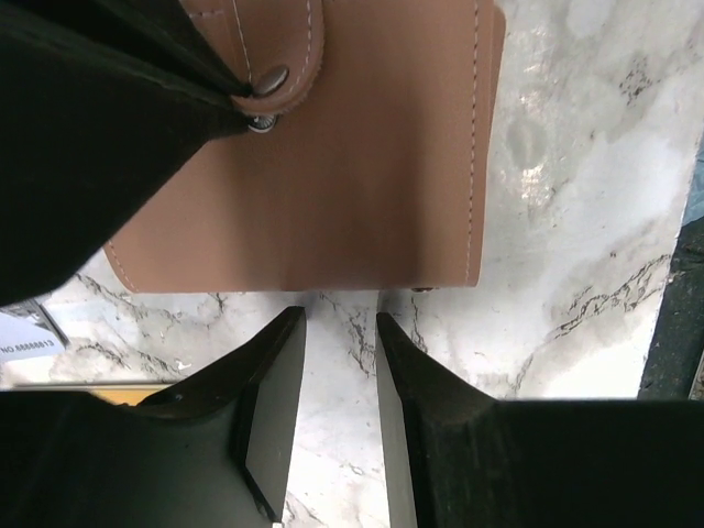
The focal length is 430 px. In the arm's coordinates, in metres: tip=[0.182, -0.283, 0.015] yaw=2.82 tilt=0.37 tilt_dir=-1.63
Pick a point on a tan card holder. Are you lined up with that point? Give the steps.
Tan card holder: pixel (358, 195)
Spot straight below the gripper: (337, 317)
Error right in the picture: about 0.009 m
Error up in the picture: about 0.052 m
Picture right, in the arm's axes = (cos(yaw), sin(yaw)) = (cos(2.82), sin(2.82)) = (-0.949, 0.316)
Picture up, in the arm's axes = (-sin(yaw), cos(yaw)) = (-0.316, -0.949)
Move = error right * picture right + error up * picture up = 0.009 * (-0.949, 0.316) + 0.052 * (-0.316, -0.949) = (-0.025, -0.047) m
Target = tip + move = (0.182, -0.283) + (-0.025, -0.047) = (0.157, -0.330) m
Distance to move = sqrt((-0.025)^2 + (-0.047)^2) = 0.053 m
Lined up (within 0.02 m)? 0.053 >= 0.02, so no
